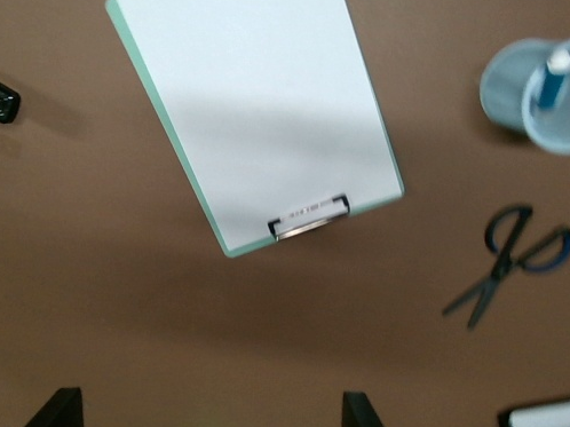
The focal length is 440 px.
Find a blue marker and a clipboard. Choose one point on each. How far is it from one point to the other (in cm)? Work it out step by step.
Blue marker: at (559, 64), depth ~ 32.9 cm
Clipboard: at (244, 50), depth ~ 45.4 cm
Difference across the image ~ 24.5 cm
Depth difference = 45.4 - 32.9 = 12.5 cm
Distance = sqrt(difference across the image**2 + depth difference**2) = sqrt(24.5**2 + 12.5**2) = 27.5 cm
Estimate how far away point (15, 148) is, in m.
0.519
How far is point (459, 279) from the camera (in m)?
0.527
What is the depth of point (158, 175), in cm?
51.5
